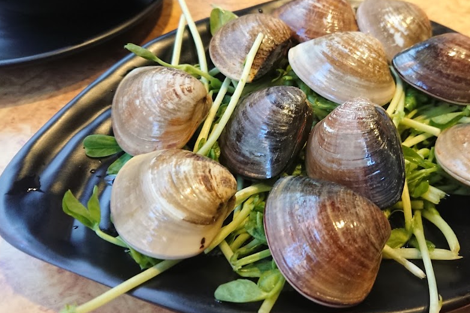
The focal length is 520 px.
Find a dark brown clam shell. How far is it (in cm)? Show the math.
Location: (324, 239)
Edge pixels: (279, 180), (368, 293)
Size in the image = √((368 − 279)² + (293 − 180)²) = 144 px
Actual size ≈ 6.0 cm
Depth = focal length × actual size ÷ size in the image = 520 × 6.0 ÷ 144 = 21.7 cm
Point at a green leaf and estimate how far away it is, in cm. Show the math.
Location: (240, 292)
Edge pixels: (215, 291), (268, 293)
Size in the image = √((268 − 215)² + (293 − 291)²) = 53 px
Actual size ≈ 2.2 cm
Depth = focal length × actual size ÷ size in the image = 520 × 2.2 ÷ 53 = 21.6 cm
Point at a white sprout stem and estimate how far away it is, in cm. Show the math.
Location: (232, 98)
Edge pixels: (205, 155), (262, 34)
Size in the image = √((262 − 205)² + (155 − 34)²) = 134 px
Actual size ≈ 7.0 cm
Depth = focal length × actual size ÷ size in the image = 520 × 7.0 ÷ 134 = 27.2 cm
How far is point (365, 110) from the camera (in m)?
0.25
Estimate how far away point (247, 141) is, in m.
0.26
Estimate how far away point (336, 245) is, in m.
0.21
